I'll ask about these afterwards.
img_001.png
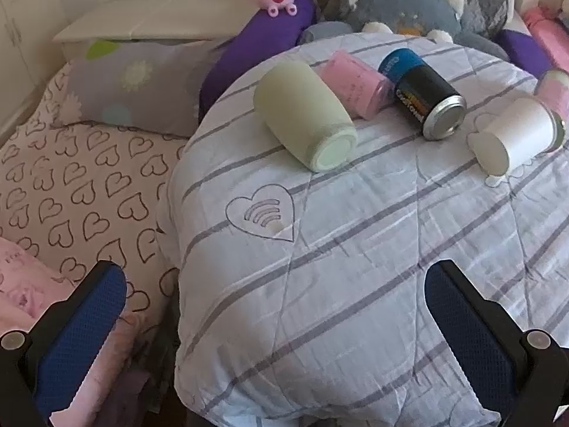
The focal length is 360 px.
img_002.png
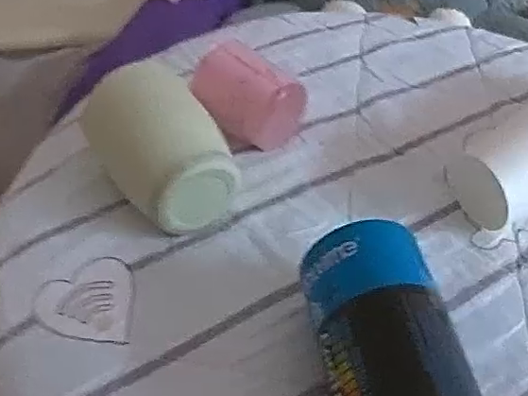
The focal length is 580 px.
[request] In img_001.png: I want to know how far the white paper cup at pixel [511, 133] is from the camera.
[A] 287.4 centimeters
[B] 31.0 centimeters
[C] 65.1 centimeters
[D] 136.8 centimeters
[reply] B
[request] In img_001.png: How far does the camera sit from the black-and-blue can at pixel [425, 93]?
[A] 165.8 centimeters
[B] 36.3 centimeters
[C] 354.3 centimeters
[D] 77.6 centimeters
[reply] B
